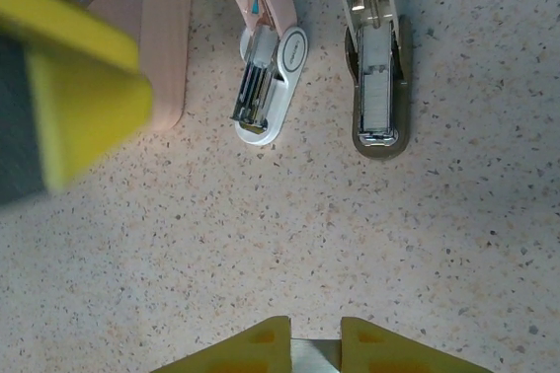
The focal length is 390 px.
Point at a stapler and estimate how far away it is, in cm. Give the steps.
Position in the image: (274, 45)
Edge pixels: (240, 49), (307, 42)
Apparent size = √((307 - 240)² + (49 - 42)²) = 67 px
Physical size ≈ 3.6 cm
Depth = focal length × physical size / apparent size = 390 × 3.6 / 67 = 21.0 cm
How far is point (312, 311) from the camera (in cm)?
20.7
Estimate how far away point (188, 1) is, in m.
0.248
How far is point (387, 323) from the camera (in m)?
0.191
